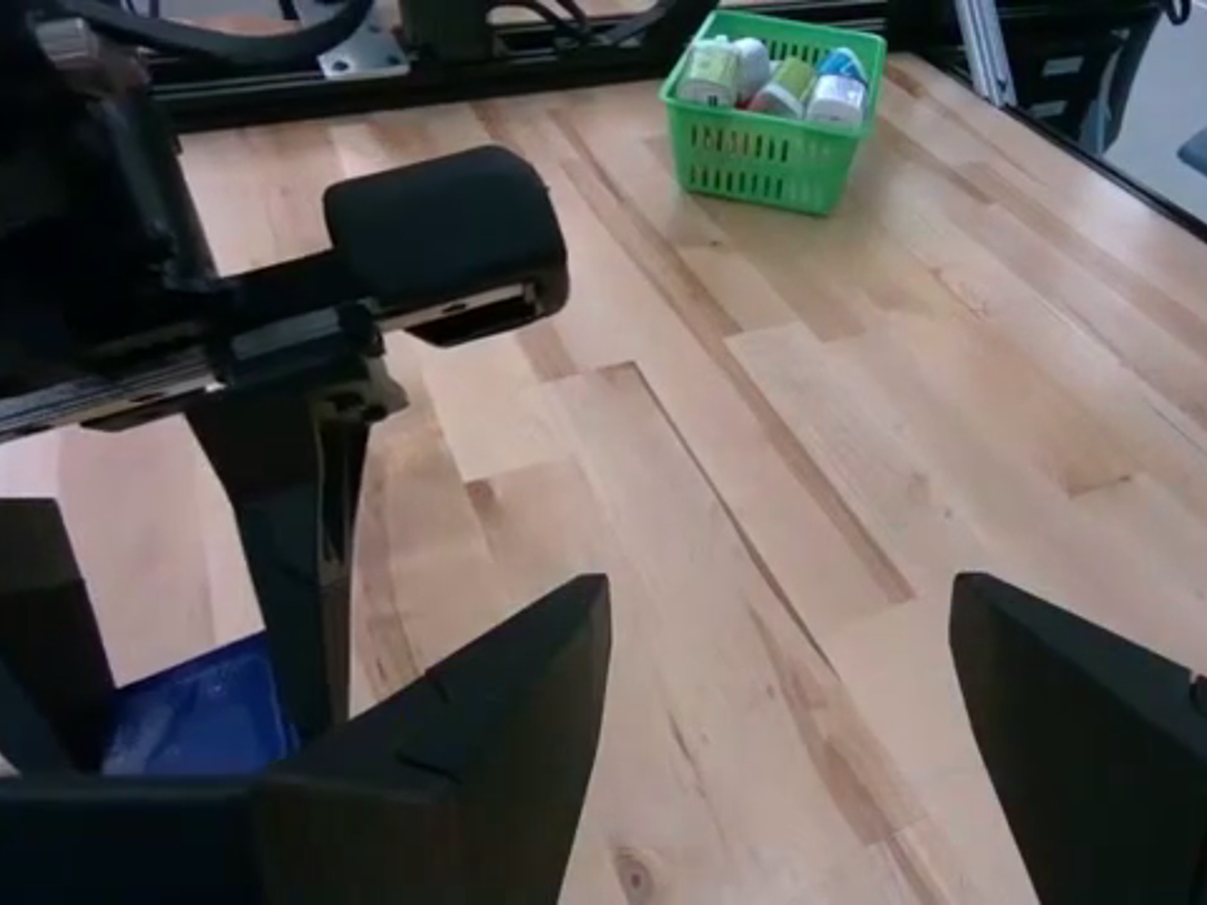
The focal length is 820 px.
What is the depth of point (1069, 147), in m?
0.56
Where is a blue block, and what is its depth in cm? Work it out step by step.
Position in the image: (199, 710)
Edges: (107, 744), (276, 696)
Size in the image = sqrt((276 - 107)^2 + (744 - 696)^2) = 176 px
True size: about 3.2 cm
Distance from the camera = focal length * true size / size in the image = 820 * 3.2 / 176 = 14.9 cm
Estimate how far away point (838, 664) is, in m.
0.27
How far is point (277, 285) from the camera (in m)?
0.15
